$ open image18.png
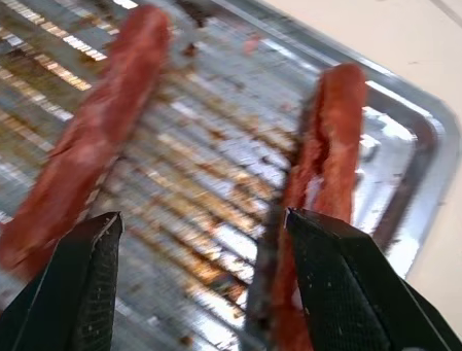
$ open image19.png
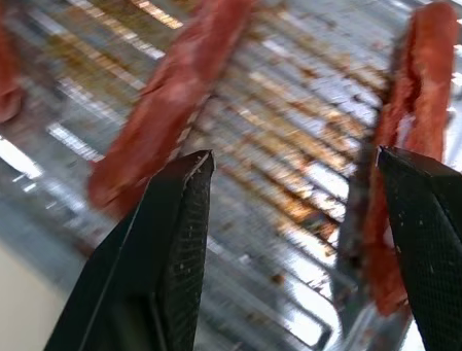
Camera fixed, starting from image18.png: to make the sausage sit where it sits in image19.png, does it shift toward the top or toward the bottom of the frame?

toward the top

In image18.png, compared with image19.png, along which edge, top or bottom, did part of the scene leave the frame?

bottom

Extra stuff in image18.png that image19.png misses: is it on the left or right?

right

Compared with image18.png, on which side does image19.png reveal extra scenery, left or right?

left

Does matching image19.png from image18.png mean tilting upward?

no

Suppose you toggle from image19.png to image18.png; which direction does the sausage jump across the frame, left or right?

left

